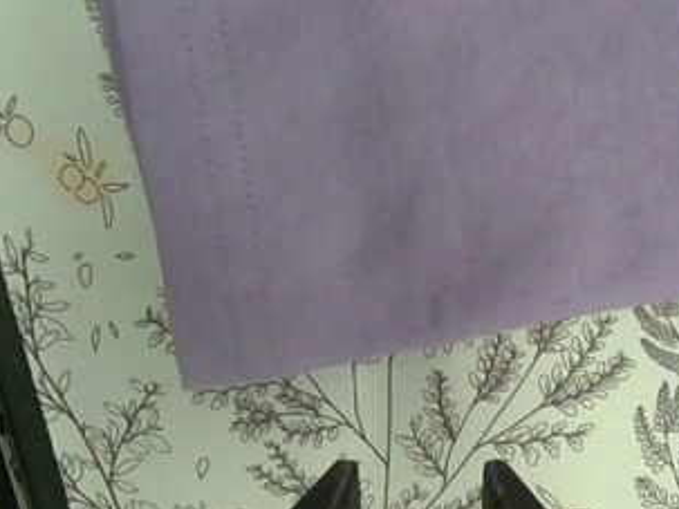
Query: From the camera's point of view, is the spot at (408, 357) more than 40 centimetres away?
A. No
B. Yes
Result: A
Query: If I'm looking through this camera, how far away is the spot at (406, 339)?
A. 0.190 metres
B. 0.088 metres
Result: A
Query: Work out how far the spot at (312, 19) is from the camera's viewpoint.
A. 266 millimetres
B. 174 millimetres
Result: B
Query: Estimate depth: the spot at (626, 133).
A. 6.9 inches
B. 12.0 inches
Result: A
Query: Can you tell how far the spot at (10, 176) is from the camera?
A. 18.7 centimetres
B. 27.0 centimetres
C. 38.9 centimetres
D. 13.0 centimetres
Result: A
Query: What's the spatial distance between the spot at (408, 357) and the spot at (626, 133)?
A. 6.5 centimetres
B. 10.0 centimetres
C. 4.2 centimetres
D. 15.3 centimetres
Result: A
